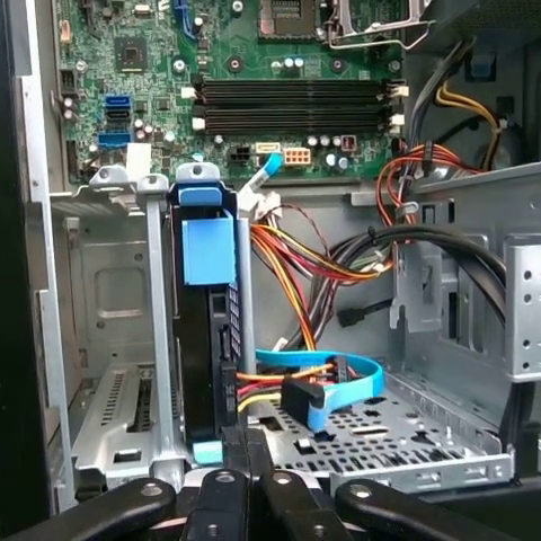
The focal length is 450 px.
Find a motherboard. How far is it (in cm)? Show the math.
Position in the image: (227, 83)
Edges: (60, 91), (391, 91)
Span in the image = 391 - 60 = 331 px
True span ≈ 22.8 cm
Depth = focal length × true span / span in the image = 450 × 22.8 / 331 = 31.0 cm
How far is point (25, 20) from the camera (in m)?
0.153
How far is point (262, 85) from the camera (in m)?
0.308
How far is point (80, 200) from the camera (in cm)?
19.2
